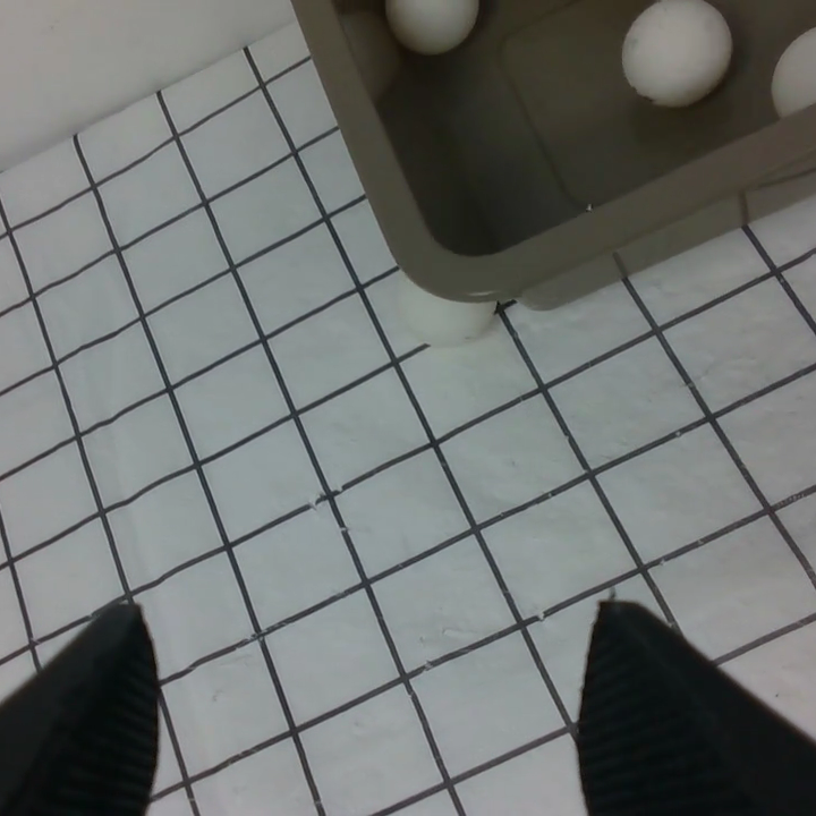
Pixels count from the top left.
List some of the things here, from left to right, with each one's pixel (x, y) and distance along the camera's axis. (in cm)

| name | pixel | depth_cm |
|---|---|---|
| white ball | [374, 49] | 40.2 |
| white ball | [434, 321] | 41.0 |
| white ball | [674, 52] | 39.2 |

